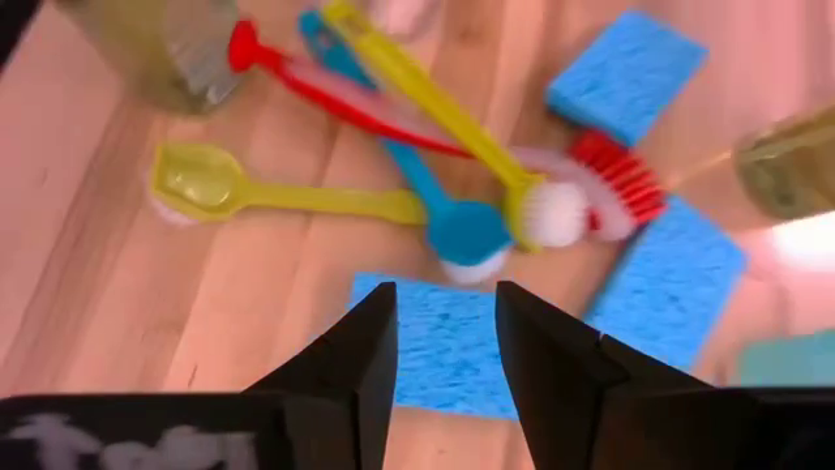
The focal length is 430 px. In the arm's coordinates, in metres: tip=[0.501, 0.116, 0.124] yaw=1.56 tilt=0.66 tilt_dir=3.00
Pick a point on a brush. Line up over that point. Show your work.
Brush: pixel (471, 240)
Spot straight below the gripper: (414, 335)
Offset right in the picture ≈ 0.029 m
Offset up in the picture ≈ 0.046 m
Picture right, in the arm's axes = (cos(yaw), sin(yaw)) = (cos(1.56), sin(1.56)) = (0.011, 1.000)
Picture up, in the arm's axes = (-sin(yaw), cos(yaw)) = (-1.000, 0.011)
Move = offset right × picture right + offset up × picture up = 0.029 × (0.011, 1.000) + 0.046 × (-1.000, 0.011) = (-0.046, 0.030) m
Goal = tip + move = (0.501, 0.116) + (-0.046, 0.030) = (0.455, 0.146) m
Length of the move = √((-0.046)² + 0.030²) = 0.055 m
Already lined up (within 0.02 m)? 0.055 ≥ 0.02, so no
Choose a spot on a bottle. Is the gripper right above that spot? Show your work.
Bottle: pixel (784, 158)
Spot straight below the gripper: (414, 335)
Offset right in the picture ≈ 0.236 m
Offset up in the picture ≈ 0.110 m
Picture right, in the arm's axes = (cos(yaw), sin(yaw)) = (cos(1.56), sin(1.56)) = (0.011, 1.000)
Picture up, in the arm's axes = (-sin(yaw), cos(yaw)) = (-1.000, 0.011)
Move = offset right × picture right + offset up × picture up = 0.236 × (0.011, 1.000) + 0.110 × (-1.000, 0.011) = (-0.107, 0.237) m
Goal = tip + move = (0.501, 0.116) + (-0.107, 0.237) = (0.394, 0.353) m
Length of the move = √((-0.107)² + 0.237²) = 0.260 m
Lined up (within 0.02 m)? 0.260 ≥ 0.02, so no
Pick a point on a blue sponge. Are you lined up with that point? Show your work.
Blue sponge: pixel (616, 89)
Spot straight below the gripper: (414, 335)
Offset right in the picture ≈ 0.124 m
Offset up in the picture ≈ 0.148 m
Picture right, in the arm's axes = (cos(yaw), sin(yaw)) = (cos(1.56), sin(1.56)) = (0.011, 1.000)
Picture up, in the arm's axes = (-sin(yaw), cos(yaw)) = (-1.000, 0.011)
Move = offset right × picture right + offset up × picture up = 0.124 × (0.011, 1.000) + 0.148 × (-1.000, 0.011) = (-0.147, 0.126) m
Goal = tip + move = (0.501, 0.116) + (-0.147, 0.126) = (0.354, 0.242) m
Length of the move = √((-0.147)² + 0.126²) = 0.194 m
Lined up (within 0.02 m)? 0.194 ≥ 0.02, so no
